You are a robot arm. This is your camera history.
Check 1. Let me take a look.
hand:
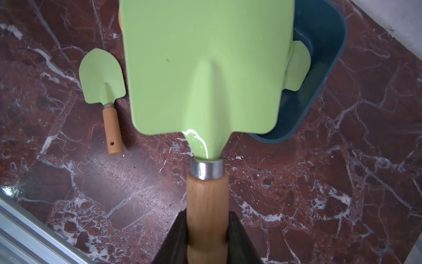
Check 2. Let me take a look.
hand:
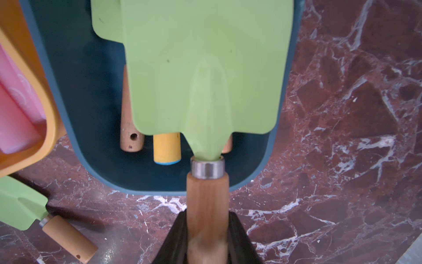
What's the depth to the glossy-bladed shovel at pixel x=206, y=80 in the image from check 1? 2.7 in
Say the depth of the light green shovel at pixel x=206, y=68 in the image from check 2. 2.7 in
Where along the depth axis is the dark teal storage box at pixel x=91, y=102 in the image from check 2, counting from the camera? 5.1 in
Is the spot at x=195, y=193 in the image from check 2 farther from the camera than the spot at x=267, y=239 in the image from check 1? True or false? false
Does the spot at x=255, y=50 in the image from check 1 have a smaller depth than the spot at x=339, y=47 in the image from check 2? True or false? true
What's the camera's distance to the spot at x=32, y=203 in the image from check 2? 8.6 in
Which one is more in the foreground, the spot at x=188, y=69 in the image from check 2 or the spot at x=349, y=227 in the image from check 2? the spot at x=188, y=69 in the image from check 2
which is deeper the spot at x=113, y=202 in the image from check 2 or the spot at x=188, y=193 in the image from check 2 the spot at x=113, y=202 in the image from check 2
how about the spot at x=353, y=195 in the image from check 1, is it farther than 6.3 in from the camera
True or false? true
